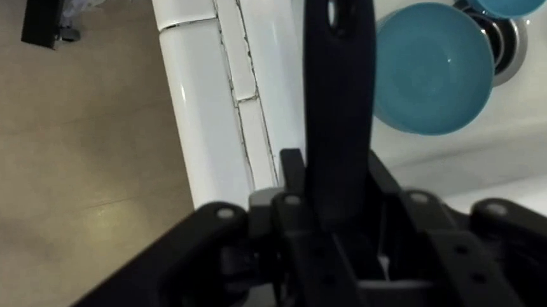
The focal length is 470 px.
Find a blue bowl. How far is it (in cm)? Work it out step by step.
Position in the image: (434, 53)
Edges: (432, 135), (436, 3)
Apparent size = sqrt((436 - 432)^2 + (135 - 3)^2) = 132 px
True size: about 14.6 cm
Distance from the camera = focal length * true size / apparent size = 470 * 14.6 / 132 = 52.0 cm
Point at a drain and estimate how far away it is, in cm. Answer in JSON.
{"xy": [505, 31], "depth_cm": 54.6}
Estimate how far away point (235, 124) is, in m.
0.326
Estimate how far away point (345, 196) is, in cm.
13.7
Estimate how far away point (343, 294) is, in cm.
8.5
